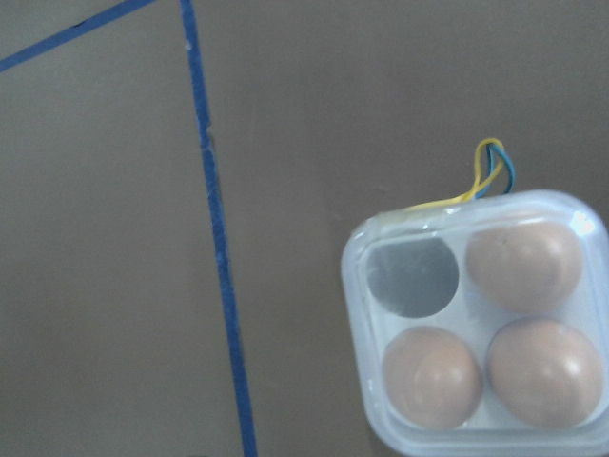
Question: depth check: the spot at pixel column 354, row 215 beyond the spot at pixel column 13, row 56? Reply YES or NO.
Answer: NO

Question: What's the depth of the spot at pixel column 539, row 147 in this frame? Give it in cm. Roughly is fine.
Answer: Around 22 cm

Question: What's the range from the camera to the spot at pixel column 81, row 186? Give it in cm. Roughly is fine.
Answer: Around 34 cm

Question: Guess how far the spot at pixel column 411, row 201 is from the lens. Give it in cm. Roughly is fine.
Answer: Around 25 cm

